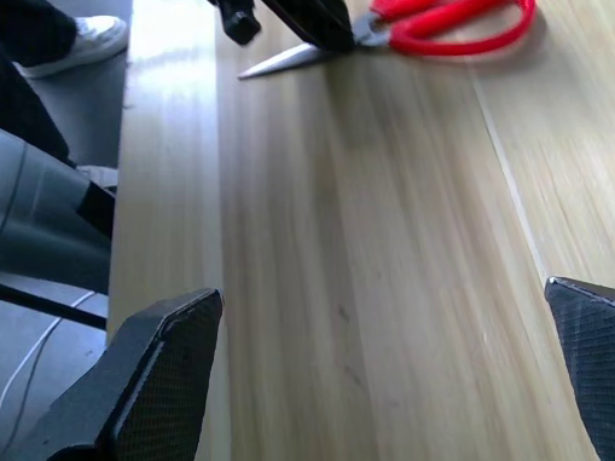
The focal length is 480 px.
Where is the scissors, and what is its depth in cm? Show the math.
Position in the image: (430, 11)
Edges: (360, 17), (533, 17)
Size in the image = 533 - 360 = 173 px
Physical size ≈ 9.4 cm
Depth = focal length * physical size / size in the image = 480 * 9.4 / 173 = 26.1 cm
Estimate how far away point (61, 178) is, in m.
0.350
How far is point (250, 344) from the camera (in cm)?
20.0
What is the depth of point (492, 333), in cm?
19.1
